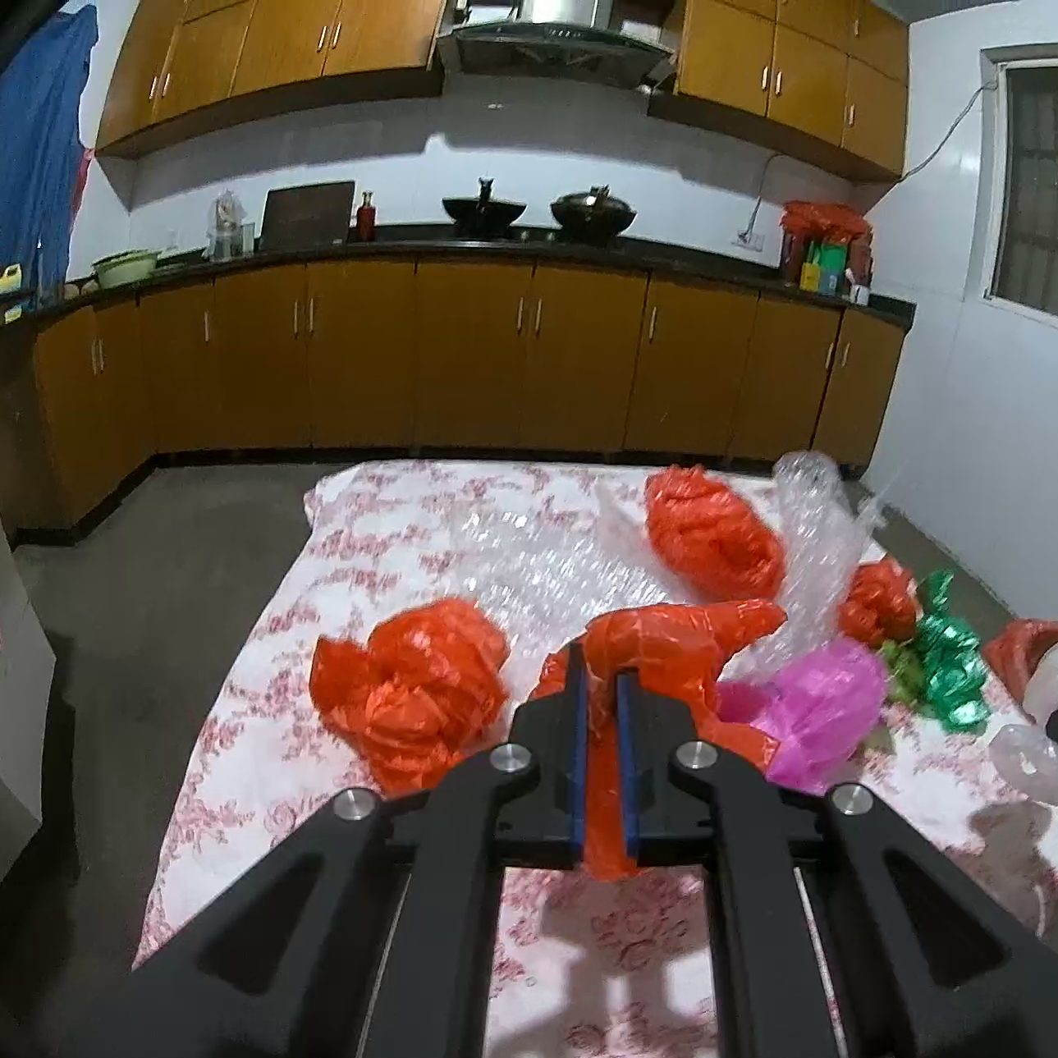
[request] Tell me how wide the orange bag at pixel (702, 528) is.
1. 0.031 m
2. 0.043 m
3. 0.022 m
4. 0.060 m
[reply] 4.
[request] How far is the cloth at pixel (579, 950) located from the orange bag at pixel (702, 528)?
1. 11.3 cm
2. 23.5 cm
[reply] 2.
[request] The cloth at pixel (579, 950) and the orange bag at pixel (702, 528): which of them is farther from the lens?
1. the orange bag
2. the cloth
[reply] 1.
